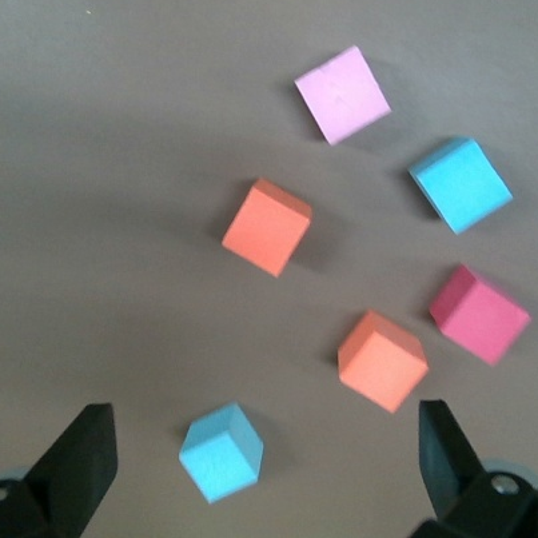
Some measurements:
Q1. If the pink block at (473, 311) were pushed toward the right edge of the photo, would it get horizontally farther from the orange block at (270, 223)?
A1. Yes

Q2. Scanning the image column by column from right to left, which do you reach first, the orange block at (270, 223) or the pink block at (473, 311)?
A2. The pink block

